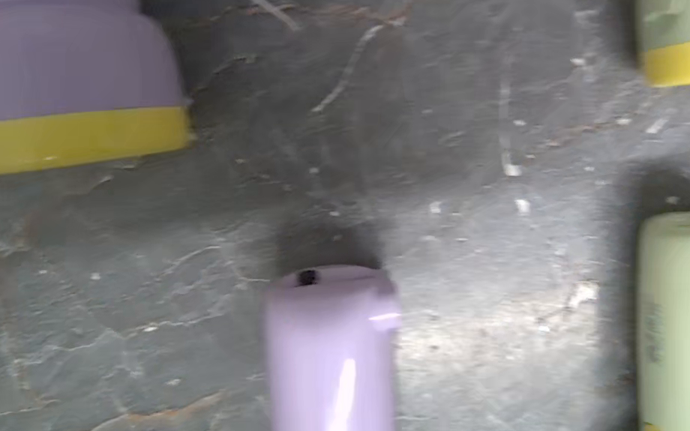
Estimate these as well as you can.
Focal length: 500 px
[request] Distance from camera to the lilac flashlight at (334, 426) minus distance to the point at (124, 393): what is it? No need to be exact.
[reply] approximately -4cm
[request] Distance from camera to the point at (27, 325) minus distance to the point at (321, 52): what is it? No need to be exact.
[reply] approximately 3cm
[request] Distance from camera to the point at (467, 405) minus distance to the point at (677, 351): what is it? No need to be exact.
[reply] approximately 4cm
